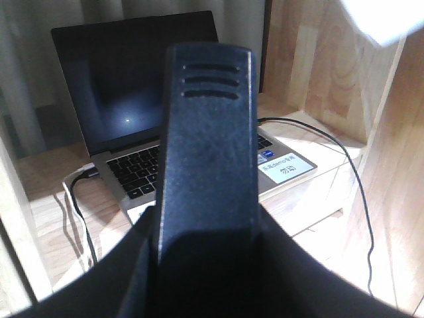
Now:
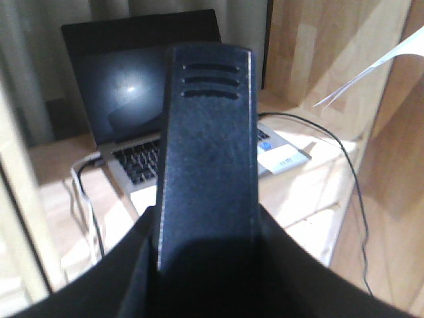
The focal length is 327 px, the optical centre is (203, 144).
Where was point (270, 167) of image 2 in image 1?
[273, 176]
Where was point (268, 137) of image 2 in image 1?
[270, 144]
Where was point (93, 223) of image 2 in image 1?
[87, 241]
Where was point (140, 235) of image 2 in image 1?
on the gripper
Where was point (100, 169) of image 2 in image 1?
[94, 183]
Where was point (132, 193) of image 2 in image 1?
[128, 208]
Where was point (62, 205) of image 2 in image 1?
[54, 223]
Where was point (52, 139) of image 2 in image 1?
[42, 149]
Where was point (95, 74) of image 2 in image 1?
[88, 80]
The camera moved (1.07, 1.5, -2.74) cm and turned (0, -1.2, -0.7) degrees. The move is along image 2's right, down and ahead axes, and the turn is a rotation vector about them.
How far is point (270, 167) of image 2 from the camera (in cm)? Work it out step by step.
Same point in image 1: (273, 176)
Lens distortion: small
With the camera's turn undone = (273, 176) rotated by (0, 1.2, 0.7) degrees = (280, 177)
Shift in x = 280 − 270 = 10 px
Pixels from centre = 280 − 203 = 77 px
Depth = (focal length × move right − pixels from centre × move ahead) / shift = (327 × 1.07 − 77 × (-2.74)) / 10 = (349.89 − (-210.98)) / 10 = 560.87 / 10 = 56.1 cm
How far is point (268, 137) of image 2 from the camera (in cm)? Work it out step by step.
Same point in image 1: (270, 144)
Lens distortion: small
With the camera's turn undone = (270, 144) rotated by (0, 1.2, 0.7) degrees = (277, 145)
Shift in x = 277 − 268 = 9 px, too small to triangulate
Depth by eye ≈ 63.3 cm
